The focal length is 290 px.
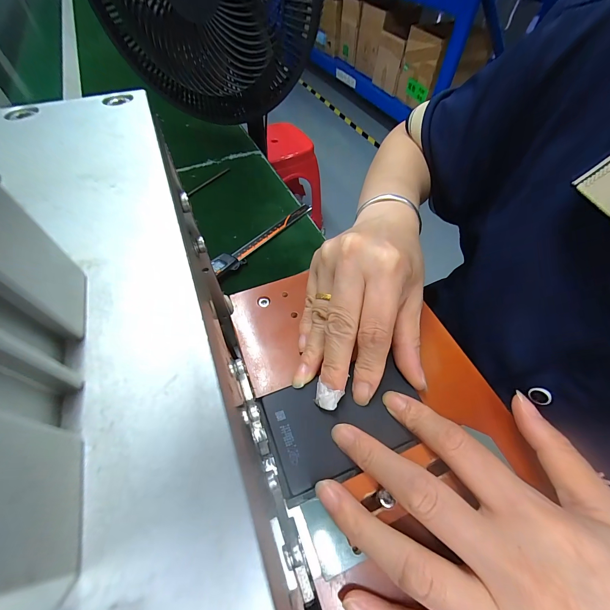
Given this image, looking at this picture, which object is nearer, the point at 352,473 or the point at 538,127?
the point at 352,473

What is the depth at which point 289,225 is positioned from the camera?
16.76 inches

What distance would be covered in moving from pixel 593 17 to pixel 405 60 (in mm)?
1960

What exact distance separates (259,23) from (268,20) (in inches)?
0.54

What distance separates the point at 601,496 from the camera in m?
0.130

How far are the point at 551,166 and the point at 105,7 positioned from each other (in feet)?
2.121

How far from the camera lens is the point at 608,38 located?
156mm

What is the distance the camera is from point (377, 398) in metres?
0.172

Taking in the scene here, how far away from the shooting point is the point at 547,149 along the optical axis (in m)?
0.190

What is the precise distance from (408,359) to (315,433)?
0.233 feet

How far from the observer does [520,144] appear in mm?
209

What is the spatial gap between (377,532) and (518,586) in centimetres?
4.9

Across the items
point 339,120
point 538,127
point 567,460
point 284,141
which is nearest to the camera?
point 567,460

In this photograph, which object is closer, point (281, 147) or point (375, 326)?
point (375, 326)

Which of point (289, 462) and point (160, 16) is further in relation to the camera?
point (160, 16)

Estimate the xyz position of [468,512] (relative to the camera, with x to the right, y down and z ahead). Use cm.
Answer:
(6.5, 8.3, 11.5)

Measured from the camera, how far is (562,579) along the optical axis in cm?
10.2

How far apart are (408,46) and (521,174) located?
1990 millimetres

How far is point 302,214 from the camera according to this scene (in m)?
0.442

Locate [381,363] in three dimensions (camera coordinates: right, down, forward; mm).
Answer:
(43, 33, 164)

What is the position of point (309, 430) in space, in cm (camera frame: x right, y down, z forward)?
(0.2, 7.1, 16.2)

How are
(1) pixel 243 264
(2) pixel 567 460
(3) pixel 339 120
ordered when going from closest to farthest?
(2) pixel 567 460
(1) pixel 243 264
(3) pixel 339 120

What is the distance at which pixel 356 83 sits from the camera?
6.618 feet
